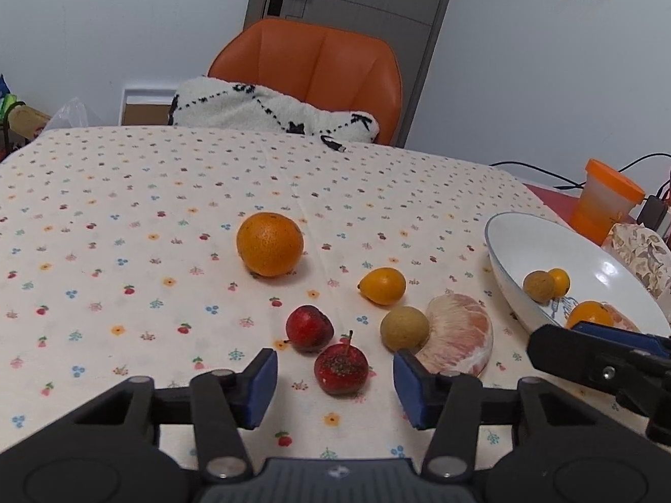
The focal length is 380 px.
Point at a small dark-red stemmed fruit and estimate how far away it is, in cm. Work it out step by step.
Pixel: (342, 366)
Endpoints: (328, 346), (354, 392)
Apparent span = sqrt((354 - 328)^2 + (392 - 346)^2) = 53 px
True span: about 2.5 cm
Depth = focal length * true span / apparent span = 380 * 2.5 / 53 = 17.9 cm
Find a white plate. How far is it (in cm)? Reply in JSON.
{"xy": [525, 243], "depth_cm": 32.5}
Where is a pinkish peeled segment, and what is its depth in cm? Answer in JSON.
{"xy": [460, 337], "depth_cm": 20.6}
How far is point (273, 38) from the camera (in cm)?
80.5
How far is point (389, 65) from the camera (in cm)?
80.2
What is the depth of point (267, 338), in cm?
19.6
